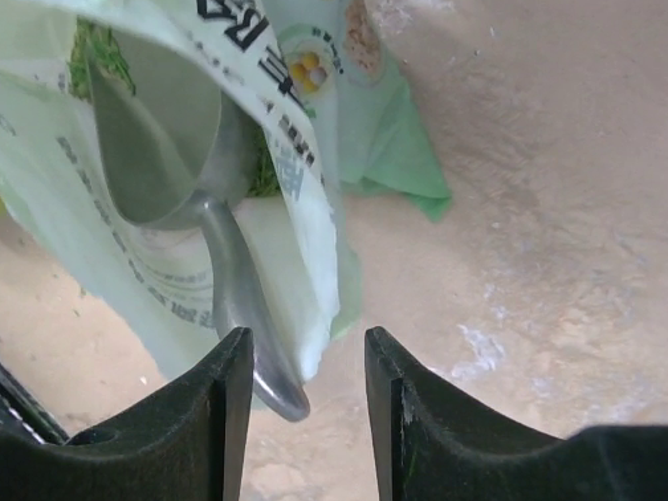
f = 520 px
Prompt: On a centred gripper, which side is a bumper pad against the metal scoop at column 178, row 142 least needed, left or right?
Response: right

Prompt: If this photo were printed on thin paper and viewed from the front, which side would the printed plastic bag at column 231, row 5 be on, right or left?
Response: left

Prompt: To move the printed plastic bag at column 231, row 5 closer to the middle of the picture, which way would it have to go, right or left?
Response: right

